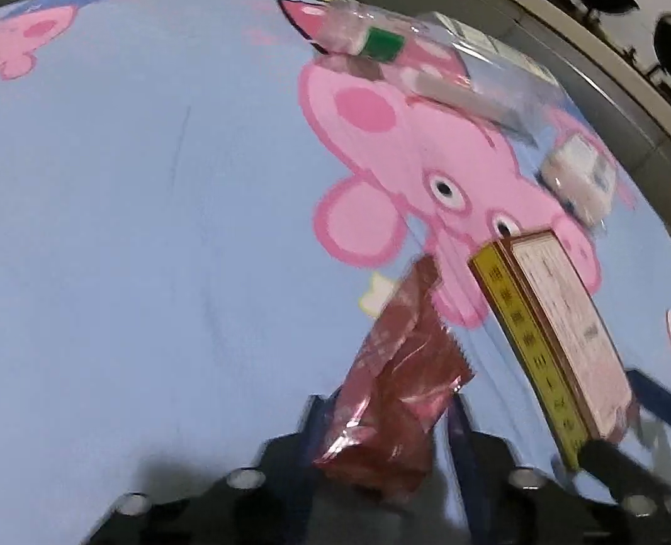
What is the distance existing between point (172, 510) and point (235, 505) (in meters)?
0.02

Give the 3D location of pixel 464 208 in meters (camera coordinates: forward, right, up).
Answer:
(0.211, 0.073, 0.038)

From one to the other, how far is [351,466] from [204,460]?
46 mm

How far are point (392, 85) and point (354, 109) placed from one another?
0.06 metres

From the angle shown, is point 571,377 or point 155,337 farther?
point 571,377

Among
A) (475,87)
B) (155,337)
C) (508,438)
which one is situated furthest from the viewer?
(475,87)

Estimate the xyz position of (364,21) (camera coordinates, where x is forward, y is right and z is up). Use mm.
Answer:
(218, 13, 169)

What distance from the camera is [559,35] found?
0.56 meters

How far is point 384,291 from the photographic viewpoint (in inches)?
6.32

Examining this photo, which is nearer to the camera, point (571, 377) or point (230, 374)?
point (230, 374)

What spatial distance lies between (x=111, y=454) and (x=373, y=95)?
0.25 metres

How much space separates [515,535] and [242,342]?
102 mm

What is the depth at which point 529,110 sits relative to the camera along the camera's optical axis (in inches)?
10.93

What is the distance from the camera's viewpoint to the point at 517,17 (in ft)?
1.97

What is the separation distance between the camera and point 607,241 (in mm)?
271

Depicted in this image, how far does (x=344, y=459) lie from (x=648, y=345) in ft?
0.90

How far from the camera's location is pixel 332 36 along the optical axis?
22.6 cm

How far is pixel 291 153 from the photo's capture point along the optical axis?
0.18 meters

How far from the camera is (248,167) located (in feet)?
0.56

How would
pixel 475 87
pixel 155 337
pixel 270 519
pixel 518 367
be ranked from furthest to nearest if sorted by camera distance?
pixel 475 87 → pixel 518 367 → pixel 155 337 → pixel 270 519

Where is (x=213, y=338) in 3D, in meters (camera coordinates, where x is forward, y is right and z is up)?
(0.126, -0.042, -0.022)

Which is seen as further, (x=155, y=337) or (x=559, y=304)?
(x=559, y=304)

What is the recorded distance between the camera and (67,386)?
9.9 cm
